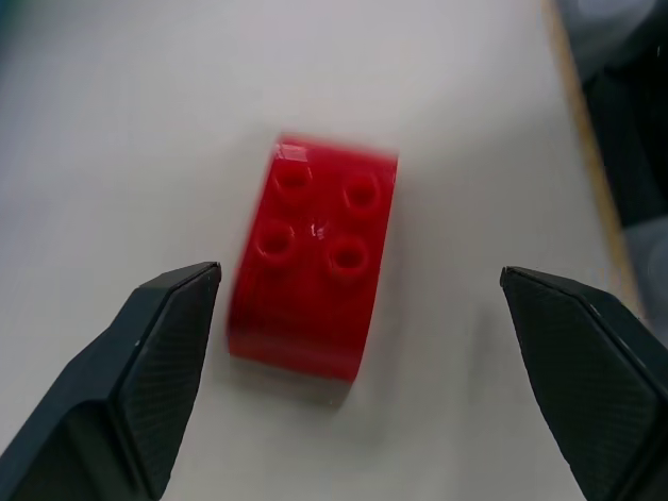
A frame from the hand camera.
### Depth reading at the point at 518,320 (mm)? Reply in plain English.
Maybe 95 millimetres.

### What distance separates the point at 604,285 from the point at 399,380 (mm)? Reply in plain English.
Approximately 68 millimetres.

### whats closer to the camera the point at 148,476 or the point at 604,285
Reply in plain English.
Going with the point at 148,476.

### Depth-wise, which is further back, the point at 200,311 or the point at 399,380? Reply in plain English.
The point at 399,380 is farther.

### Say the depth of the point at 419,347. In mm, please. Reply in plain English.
Somewhere near 110 millimetres.

